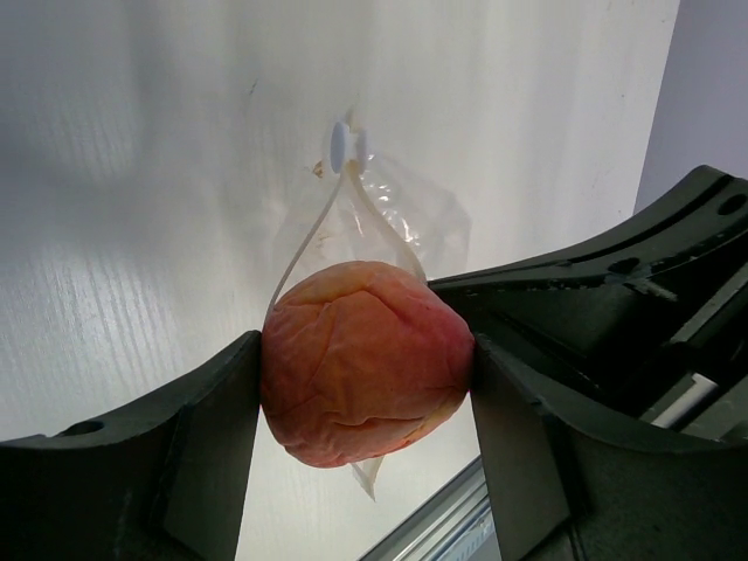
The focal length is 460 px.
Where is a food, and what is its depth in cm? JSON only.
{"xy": [367, 355], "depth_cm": 11.9}
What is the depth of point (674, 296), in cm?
13.9
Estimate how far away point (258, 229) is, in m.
0.245
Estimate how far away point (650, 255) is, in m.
0.140
